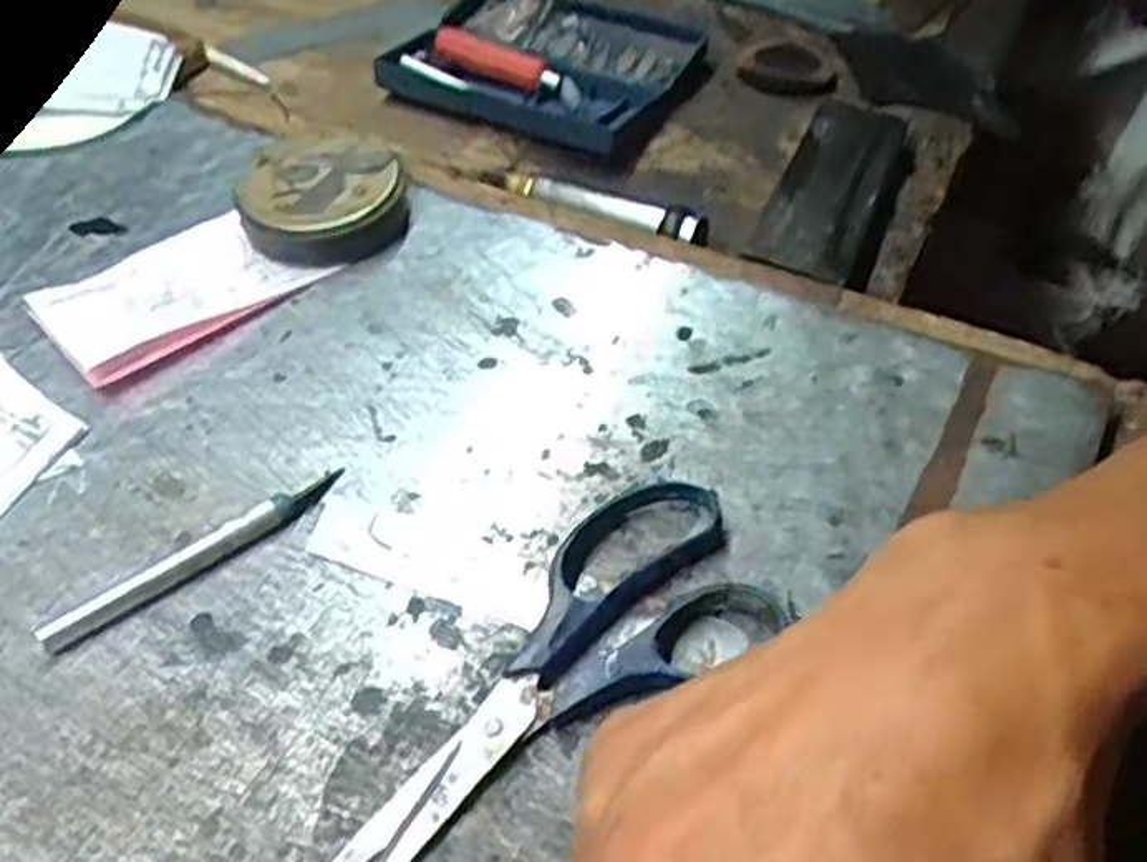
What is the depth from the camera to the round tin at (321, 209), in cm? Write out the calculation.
Opposite edges: (233, 201), (408, 201)
True size across the line of sight ≈ 8.2 cm
Size in pixels = 408 - 233 = 175 px
Focal length ≈ 1000 px
Depth = focal length * true size / size in pixels = 1000 * 8.2 / 175 = 46.9 cm
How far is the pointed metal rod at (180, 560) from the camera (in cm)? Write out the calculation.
Opposite edges: (41, 645), (340, 476)
True size across the line of sight ≈ 12.2 cm
Size in pixels = sqrt((340 - 41)^2 + (645 - 476)^2) = 343 px
Depth = focal length * true size / size in pixels = 1000 * 12.2 / 343 = 35.6 cm
